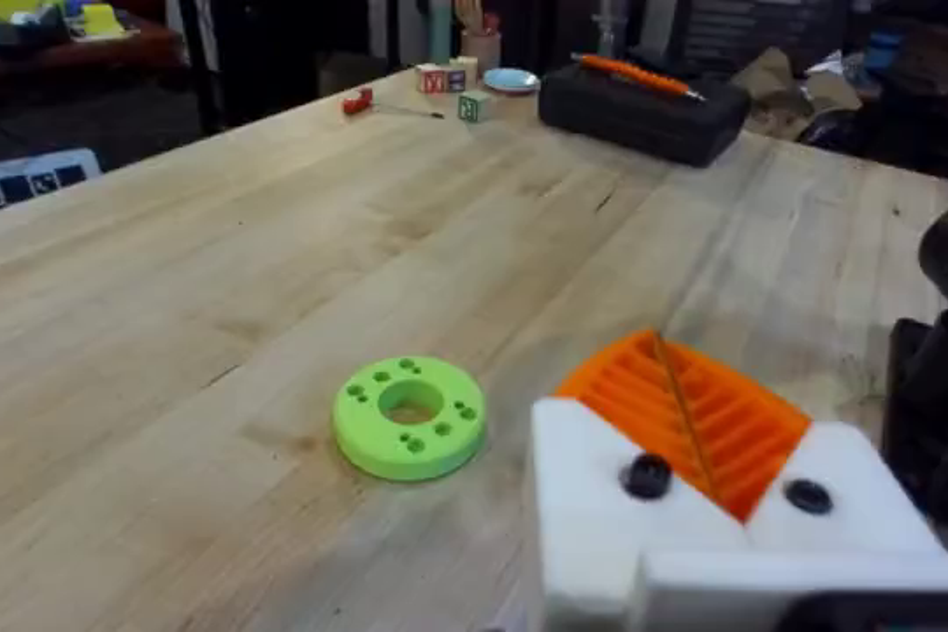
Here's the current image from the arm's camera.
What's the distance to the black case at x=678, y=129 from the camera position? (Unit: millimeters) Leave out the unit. 741
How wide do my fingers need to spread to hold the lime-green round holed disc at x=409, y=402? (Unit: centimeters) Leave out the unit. 8.5
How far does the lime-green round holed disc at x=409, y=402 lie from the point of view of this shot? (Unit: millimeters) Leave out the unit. 398
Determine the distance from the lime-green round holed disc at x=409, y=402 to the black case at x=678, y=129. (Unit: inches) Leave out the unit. 20.1
